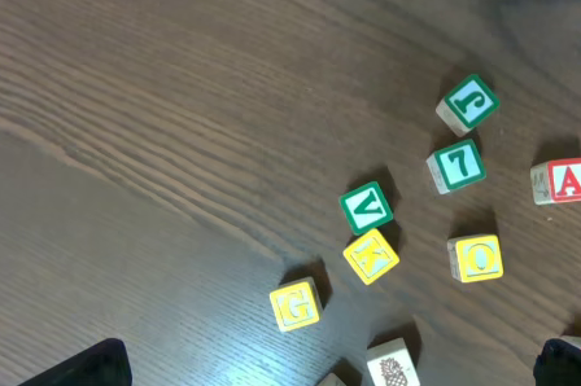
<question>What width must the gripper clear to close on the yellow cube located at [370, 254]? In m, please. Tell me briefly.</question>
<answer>The real-world width of the yellow cube located at [370, 254] is close to 0.029 meters.</answer>
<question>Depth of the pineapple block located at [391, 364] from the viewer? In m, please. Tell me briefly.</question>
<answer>The camera is separated from the pineapple block located at [391, 364] by 0.297 meters.</answer>
